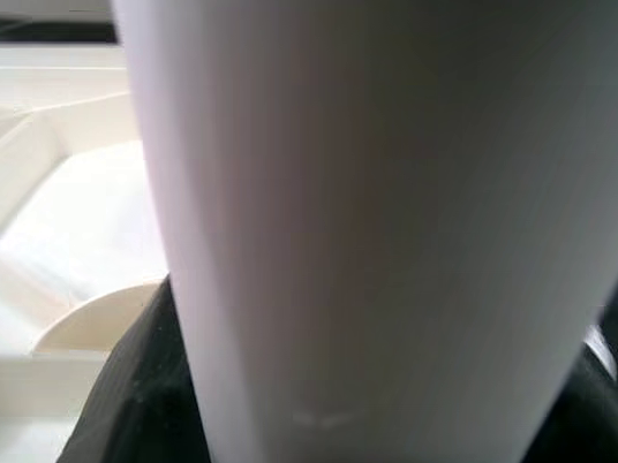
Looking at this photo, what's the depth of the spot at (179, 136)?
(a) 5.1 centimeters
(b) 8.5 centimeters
(a)
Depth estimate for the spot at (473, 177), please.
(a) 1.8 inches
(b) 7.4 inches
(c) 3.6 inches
(a)
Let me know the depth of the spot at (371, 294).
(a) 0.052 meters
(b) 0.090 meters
(a)
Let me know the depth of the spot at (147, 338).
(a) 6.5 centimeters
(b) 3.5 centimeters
(a)
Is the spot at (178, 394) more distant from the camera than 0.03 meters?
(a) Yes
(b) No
(a)
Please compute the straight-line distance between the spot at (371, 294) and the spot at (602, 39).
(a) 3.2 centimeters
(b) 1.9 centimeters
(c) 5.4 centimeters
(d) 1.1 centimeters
(a)
